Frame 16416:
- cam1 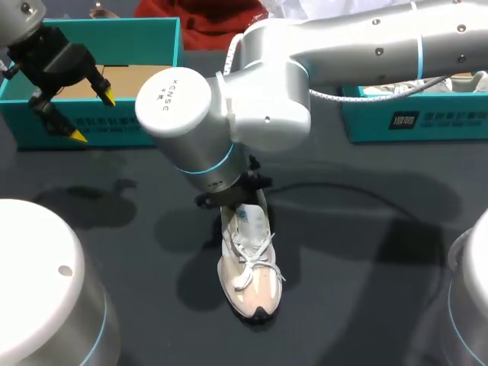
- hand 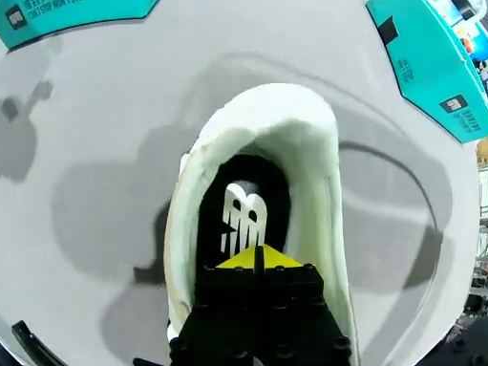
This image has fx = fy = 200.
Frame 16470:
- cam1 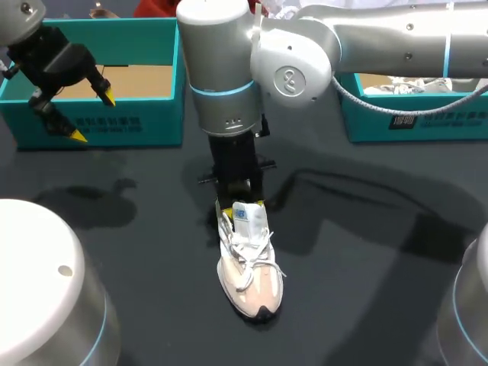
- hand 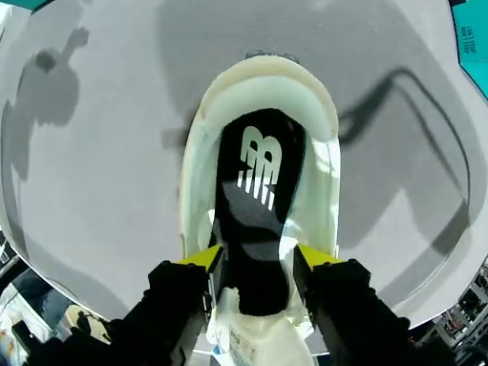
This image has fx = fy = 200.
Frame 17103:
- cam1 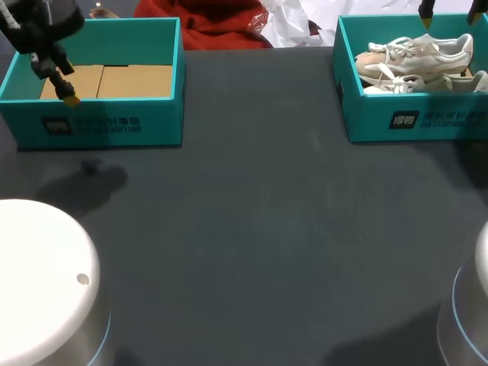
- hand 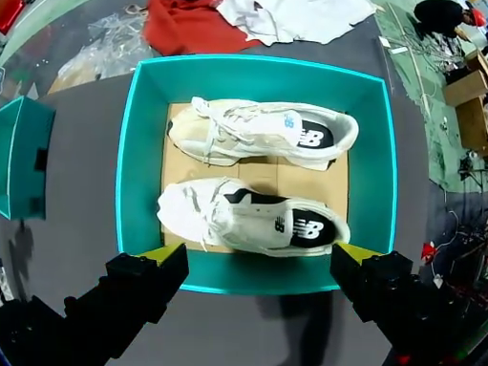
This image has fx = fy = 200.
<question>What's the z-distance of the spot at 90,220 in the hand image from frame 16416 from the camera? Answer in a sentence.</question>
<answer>Relative to the camera, the spot at 90,220 in the hand image from frame 16416 sits at a depth of 139 millimetres.</answer>
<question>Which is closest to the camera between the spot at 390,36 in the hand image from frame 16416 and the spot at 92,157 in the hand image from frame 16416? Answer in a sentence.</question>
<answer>Looking at the spot at 390,36 in the hand image from frame 16416 and the spot at 92,157 in the hand image from frame 16416, the camera sits closer to the spot at 92,157 in the hand image from frame 16416.</answer>
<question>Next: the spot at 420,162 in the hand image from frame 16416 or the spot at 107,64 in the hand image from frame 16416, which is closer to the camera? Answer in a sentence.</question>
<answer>Looking at the spot at 420,162 in the hand image from frame 16416 and the spot at 107,64 in the hand image from frame 16416, what sits nearer the lens is the spot at 107,64 in the hand image from frame 16416.</answer>
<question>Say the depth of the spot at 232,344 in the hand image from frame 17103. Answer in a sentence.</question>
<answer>The spot at 232,344 in the hand image from frame 17103 has a depth from the camera of 349 millimetres.</answer>
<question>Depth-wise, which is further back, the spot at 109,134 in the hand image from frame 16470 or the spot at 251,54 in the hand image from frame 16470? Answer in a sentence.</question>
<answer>For the spot at 109,134 in the hand image from frame 16470 versus the spot at 251,54 in the hand image from frame 16470, the deeper object is the spot at 109,134 in the hand image from frame 16470.</answer>
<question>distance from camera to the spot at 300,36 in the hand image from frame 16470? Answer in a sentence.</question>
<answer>The distance between the lens and the spot at 300,36 in the hand image from frame 16470 is 142 millimetres.</answer>
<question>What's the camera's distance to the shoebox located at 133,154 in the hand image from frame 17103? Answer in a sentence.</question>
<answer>In camera coordinates, the shoebox located at 133,154 in the hand image from frame 17103 has a depth of 247 millimetres.</answer>
